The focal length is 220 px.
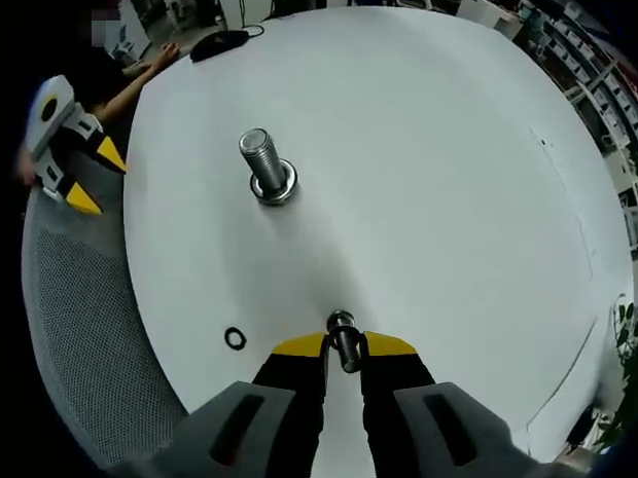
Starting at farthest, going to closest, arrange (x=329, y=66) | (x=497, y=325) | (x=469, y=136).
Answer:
(x=329, y=66), (x=469, y=136), (x=497, y=325)

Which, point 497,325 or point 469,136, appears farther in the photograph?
point 469,136

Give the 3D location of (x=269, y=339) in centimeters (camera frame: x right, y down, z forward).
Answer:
(-3.9, 7.7, 15.1)

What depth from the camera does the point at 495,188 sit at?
167mm

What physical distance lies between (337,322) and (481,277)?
133 mm

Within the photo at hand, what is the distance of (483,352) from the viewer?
136mm

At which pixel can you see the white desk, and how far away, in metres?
(434, 190), 0.170 metres

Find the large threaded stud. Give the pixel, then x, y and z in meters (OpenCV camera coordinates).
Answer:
[262,163], at (-0.034, -0.045, 0.124)

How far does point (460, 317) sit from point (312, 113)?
0.771 ft

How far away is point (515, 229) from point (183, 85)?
488 millimetres

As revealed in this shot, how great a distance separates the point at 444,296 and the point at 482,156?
0.526 feet

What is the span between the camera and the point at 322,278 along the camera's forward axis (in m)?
0.160

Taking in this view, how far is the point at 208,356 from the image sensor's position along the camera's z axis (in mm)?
150

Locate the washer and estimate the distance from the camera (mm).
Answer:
[234,338], 153 mm

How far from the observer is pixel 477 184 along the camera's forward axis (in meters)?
0.169

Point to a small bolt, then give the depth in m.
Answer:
(345, 340), 0.116 m

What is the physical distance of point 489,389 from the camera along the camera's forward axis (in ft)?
0.410

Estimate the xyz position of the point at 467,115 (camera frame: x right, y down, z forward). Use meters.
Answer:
(0.180, -0.154, 0.189)

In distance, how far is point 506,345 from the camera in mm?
133

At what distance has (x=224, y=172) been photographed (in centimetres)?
18.4
